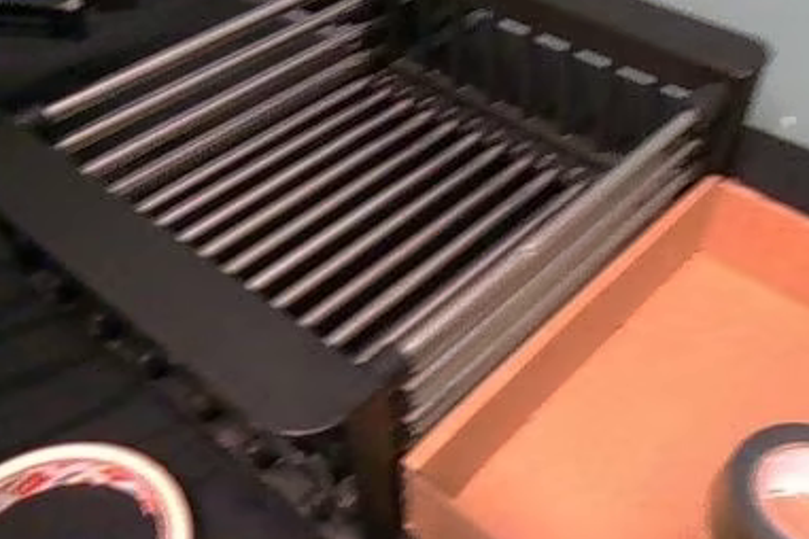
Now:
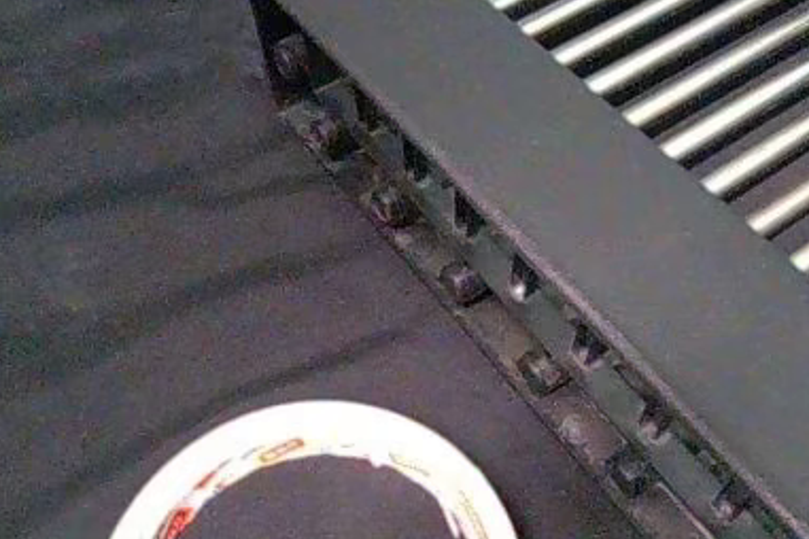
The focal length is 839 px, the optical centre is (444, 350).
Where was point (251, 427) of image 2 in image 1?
[0, 473]
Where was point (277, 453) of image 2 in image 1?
[24, 488]
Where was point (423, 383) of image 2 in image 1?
[129, 430]
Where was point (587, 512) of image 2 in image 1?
[236, 486]
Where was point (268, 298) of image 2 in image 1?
[20, 397]
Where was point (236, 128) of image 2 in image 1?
out of view
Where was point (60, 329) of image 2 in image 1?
out of view
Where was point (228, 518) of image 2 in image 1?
out of view
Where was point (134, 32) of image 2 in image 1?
out of view
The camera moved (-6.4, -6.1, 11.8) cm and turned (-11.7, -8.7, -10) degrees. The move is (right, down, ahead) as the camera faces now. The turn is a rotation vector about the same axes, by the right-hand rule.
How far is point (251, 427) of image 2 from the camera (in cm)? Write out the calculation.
In image 1: (0, 473)
Lens distortion: small
Corrected for the turn = (0, 473) rotated by (11.7, 8.7, 10) degrees = (153, 236)
Disparity in y = 236 - 427 = -191 px
Pixels from centre = 236 - 350 = -114 px
Depth = (focal length * move down - pixels from centre * move ahead) / disparity = (839 * (-6.1) - (-114) * 11.8) / (-191) = (-5117.9 - (-1345.2)) / (-191) = -3772.7 / (-191) = 19.8 cm
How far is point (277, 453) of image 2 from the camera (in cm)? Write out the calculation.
In image 1: (24, 488)
Lens distortion: small
Corrected for the turn = (24, 488) rotated by (11.7, 8.7, 10) degrees = (173, 254)
Disparity in y = 254 - 453 = -199 px
Pixels from centre = 254 - 350 = -96 px
Depth = (focal length * move down - pixels from centre * move ahead) / disparity = (839 * (-6.1) - (-96) * 11.8) / (-199) = (-5117.9 - (-1132.8)) / (-199) = -3985.1 / (-199) = 20.0 cm
